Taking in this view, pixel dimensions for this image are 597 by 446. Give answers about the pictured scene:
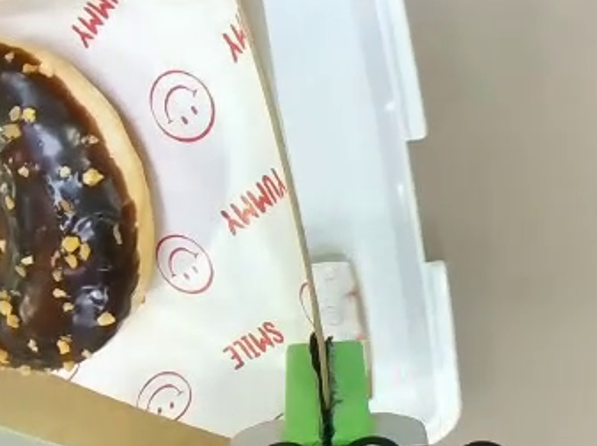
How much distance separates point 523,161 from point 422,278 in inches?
4.77

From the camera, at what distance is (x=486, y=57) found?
0.456 m

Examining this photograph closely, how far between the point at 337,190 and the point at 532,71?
0.175 meters

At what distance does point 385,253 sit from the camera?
49.0cm

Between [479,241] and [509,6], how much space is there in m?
0.185

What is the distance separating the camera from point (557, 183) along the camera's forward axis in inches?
19.28

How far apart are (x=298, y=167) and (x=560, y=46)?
8.73 inches

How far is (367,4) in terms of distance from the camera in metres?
0.419

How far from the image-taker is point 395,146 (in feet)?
1.492

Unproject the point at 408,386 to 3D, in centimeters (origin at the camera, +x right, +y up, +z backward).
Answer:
(9.4, -13.9, -53.1)

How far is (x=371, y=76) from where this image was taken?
437 millimetres

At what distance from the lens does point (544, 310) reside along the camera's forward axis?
0.527 metres

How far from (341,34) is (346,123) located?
2.46 inches

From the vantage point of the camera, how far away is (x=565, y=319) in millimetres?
532

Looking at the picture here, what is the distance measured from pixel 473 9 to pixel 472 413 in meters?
0.351

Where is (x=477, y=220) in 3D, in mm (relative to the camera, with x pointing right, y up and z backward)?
(142, 2, -497)

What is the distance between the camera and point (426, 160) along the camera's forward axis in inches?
18.87

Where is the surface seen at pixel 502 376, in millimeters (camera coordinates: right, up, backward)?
(183, -137, -548)
